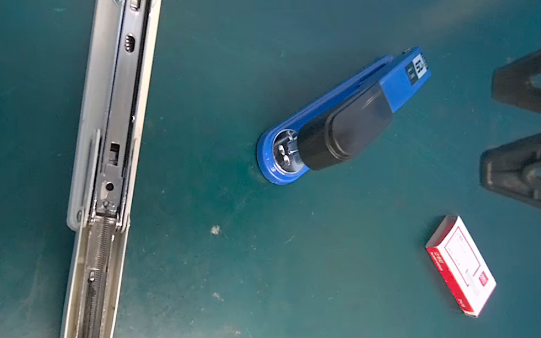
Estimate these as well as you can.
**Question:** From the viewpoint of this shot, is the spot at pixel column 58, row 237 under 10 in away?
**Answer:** Yes

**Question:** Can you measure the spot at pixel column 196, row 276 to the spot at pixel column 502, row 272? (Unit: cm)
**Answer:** Around 31.8 cm, point to point.

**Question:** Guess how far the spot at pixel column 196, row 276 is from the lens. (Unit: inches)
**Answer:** Looks like 8.6 in.

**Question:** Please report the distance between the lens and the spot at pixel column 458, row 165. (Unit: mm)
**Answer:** Roughly 381 mm from the viewpoint.

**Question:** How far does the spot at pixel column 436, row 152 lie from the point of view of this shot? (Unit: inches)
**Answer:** Close to 14.4 in.

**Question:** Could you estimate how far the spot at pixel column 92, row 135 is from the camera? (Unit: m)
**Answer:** Somewhere near 0.184 m.

